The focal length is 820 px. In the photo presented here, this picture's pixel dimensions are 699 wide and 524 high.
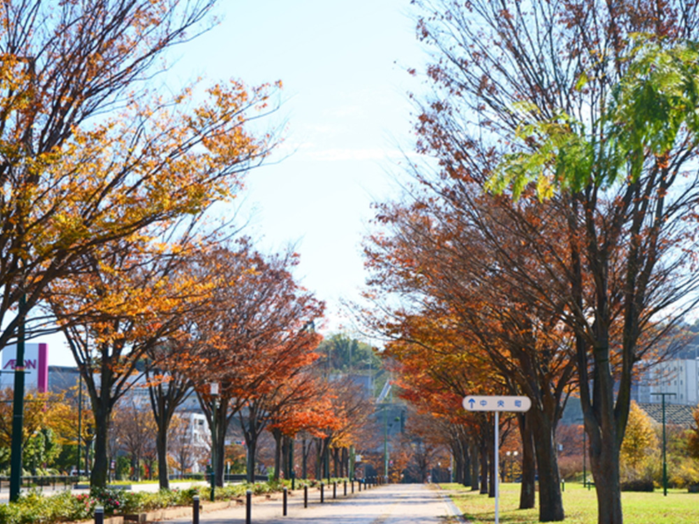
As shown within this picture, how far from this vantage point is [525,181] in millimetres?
7766

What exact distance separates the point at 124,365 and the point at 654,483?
46100mm

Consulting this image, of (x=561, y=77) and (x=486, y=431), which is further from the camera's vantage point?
(x=486, y=431)

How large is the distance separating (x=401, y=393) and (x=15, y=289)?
3085 cm

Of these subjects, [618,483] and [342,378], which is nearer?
[618,483]

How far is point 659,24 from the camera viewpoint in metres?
12.3

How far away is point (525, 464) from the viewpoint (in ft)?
89.8

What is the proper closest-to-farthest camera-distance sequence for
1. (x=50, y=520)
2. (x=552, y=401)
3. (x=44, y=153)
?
(x=44, y=153) → (x=50, y=520) → (x=552, y=401)

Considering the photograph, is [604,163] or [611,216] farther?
[611,216]

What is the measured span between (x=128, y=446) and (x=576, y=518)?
55.5m

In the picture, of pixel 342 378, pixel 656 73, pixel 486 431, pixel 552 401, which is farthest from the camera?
pixel 342 378

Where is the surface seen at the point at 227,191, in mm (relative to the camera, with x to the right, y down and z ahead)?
(-1917, -1104, 12953)

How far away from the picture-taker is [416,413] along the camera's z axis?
230ft

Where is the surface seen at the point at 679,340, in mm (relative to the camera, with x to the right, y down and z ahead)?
(9259, 2204, 23109)

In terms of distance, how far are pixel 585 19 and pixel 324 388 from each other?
32811mm

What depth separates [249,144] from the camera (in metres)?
13.2

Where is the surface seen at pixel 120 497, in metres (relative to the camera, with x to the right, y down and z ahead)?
(-5.34, 5.49, 19.23)

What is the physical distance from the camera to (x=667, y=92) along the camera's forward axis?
252 inches

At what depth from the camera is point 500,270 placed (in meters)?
15.4

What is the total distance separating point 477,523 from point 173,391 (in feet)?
34.2

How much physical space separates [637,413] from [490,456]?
2505 cm

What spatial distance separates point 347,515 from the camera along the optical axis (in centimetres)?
2445

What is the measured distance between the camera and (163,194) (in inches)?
482
